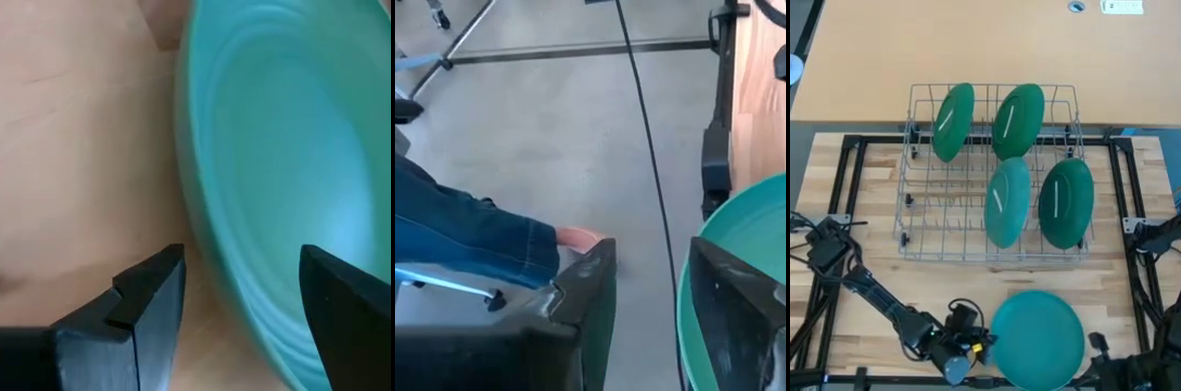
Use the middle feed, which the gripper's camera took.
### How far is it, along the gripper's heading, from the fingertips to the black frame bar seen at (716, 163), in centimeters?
20.6 cm forward.

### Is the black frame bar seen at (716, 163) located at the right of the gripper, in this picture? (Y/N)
Y

